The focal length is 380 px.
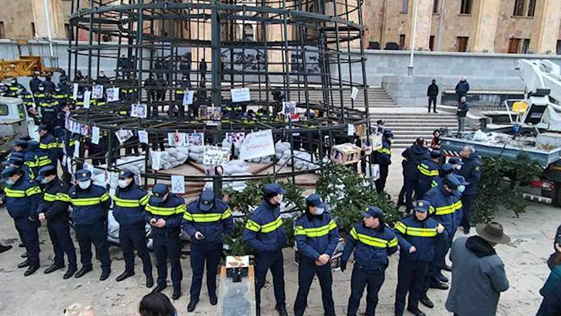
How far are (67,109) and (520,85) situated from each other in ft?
83.3

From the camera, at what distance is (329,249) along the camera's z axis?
4775 mm

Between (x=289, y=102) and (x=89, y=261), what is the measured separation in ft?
13.2

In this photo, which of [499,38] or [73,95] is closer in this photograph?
[73,95]

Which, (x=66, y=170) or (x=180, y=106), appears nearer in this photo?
(x=66, y=170)

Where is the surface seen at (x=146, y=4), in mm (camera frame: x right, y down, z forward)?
(-1930, -2213, 5443)

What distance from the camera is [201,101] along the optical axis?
10.5 m

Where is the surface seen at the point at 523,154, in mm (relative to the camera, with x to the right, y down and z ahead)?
(5173, -81, 8129)

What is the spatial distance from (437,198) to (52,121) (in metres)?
13.2

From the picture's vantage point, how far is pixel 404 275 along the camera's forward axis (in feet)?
16.3

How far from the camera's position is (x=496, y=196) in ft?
27.0

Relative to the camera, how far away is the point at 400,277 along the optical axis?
501 centimetres

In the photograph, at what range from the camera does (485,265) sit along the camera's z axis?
3.86 meters

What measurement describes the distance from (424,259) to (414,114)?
1451 centimetres

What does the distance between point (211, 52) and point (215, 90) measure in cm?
84

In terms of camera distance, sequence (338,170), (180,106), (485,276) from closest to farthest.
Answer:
(485,276) → (338,170) → (180,106)

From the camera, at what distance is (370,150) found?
7253 millimetres

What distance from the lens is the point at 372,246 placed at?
15.1ft

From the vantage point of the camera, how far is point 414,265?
193 inches

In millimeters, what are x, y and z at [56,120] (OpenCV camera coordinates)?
(-8041, -1358, 13654)

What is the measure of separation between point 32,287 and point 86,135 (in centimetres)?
245

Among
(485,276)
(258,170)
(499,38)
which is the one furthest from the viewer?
(499,38)

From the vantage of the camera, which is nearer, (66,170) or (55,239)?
(55,239)
